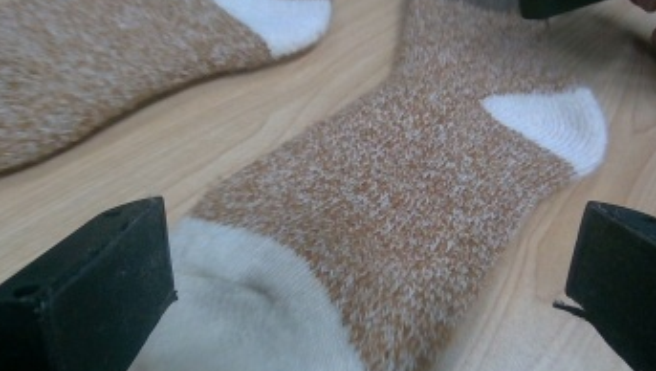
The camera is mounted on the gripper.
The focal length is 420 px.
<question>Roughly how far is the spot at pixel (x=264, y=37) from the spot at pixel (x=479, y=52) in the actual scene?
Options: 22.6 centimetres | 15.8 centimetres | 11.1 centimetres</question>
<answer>11.1 centimetres</answer>
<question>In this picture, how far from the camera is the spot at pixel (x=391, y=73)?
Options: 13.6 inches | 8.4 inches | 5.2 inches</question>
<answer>8.4 inches</answer>
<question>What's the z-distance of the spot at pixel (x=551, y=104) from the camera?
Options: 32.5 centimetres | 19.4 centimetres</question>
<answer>19.4 centimetres</answer>
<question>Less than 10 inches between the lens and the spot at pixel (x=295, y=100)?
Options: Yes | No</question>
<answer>Yes</answer>
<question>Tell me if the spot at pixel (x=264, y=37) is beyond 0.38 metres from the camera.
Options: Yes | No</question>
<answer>No</answer>
